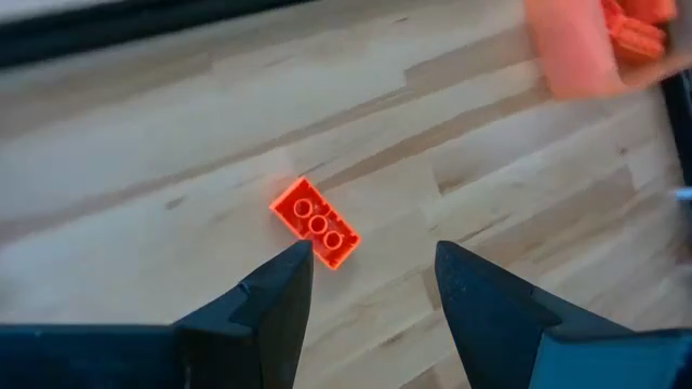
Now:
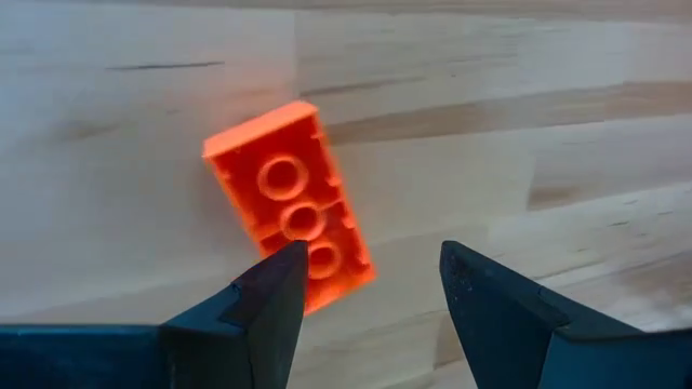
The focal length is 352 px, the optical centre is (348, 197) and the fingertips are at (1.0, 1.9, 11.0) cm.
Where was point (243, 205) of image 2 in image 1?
[293, 221]
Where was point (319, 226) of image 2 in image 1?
[326, 224]
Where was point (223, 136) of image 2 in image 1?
[276, 200]
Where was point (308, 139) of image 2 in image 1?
[307, 189]
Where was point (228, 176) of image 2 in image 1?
[282, 213]
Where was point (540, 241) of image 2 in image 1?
[460, 210]
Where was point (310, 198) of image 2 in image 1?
[318, 213]
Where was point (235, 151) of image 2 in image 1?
[281, 203]
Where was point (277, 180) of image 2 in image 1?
[301, 210]
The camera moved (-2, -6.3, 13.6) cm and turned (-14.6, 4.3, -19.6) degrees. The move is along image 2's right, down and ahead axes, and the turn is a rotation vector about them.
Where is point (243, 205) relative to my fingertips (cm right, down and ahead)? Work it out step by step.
In image 1: (293, 221)
Lens distortion: small
Without the rotation = (293, 221) rotated by (14.6, -4.3, 19.6) degrees = (275, 106)
Shift in y = 106 - 205 = -99 px
Pixels from centre = 106 - 197 = -91 px
Depth = (focal length * move down - pixels from centre * move ahead) / shift = (352 * (-6.3) - (-91) * 13.6) / (-99) = (-2217.6 - (-1237.6)) / (-99) = -980 / (-99) = 9.9 cm
Right of the camera = (x - centre x) * depth / focal length = (243 - 348) * 9.9 / 352 = -3.0 cm
Down from the camera = (y - centre y) * depth / focal length = (205 - 197) * 9.9 / 352 = 0.2 cm
Offset = (right, down, depth) - fingertips = (-3.0, 0.2, 9.9) - (1.0, 1.9, 11.0) = (-4.0, -1.7, -1.1) cm
If I closed now, would that point be between the fingertips? no
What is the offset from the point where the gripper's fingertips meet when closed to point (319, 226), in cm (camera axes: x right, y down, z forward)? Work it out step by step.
In image 1: (326, 224)
Lens distortion: small
Without the rotation = (326, 224) rotated by (14.6, -4.3, 19.6) degrees = (307, 121)
Shift in y = 121 - 226 = -105 px
Pixels from centre = 121 - 197 = -76 px
Depth = (focal length * move down - pixels from centre * move ahead) / shift = (352 * (-6.3) - (-76) * 13.6) / (-105) = (-2217.6 - (-1033.6)) / (-105) = -1184 / (-105) = 11.3 cm
Right of the camera = (x - centre x) * depth / focal length = (319 - 348) * 11.3 / 352 = -0.9 cm
Down from the camera = (y - centre y) * depth / focal length = (226 - 197) * 11.3 / 352 = 0.9 cm
Offset = (right, down, depth) - fingertips = (-0.9, 0.9, 11.3) - (1.0, 1.9, 11.0) = (-1.9, -1.0, 0.3) cm
If I closed now, would that point be between the fingertips? maybe
